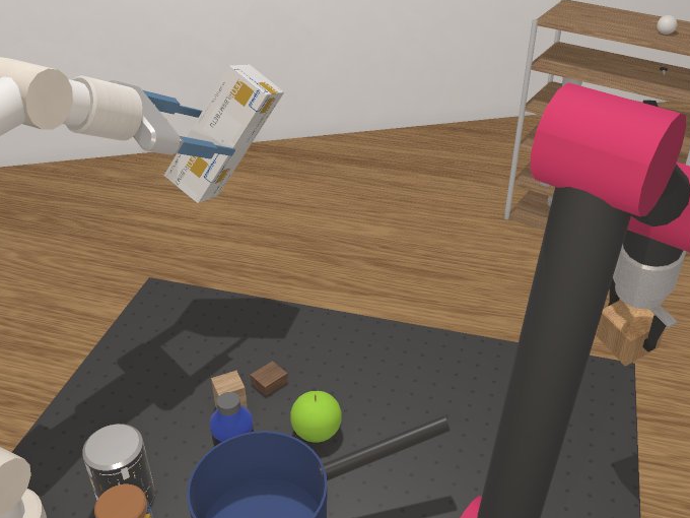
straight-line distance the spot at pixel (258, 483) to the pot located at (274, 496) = 3.1 cm
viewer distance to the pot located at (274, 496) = 102.4 cm
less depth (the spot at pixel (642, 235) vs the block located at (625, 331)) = The spot at pixel (642, 235)
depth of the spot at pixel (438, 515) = 100.3 cm
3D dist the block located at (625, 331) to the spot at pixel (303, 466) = 44.5 cm
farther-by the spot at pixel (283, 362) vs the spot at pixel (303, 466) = 23.2 cm
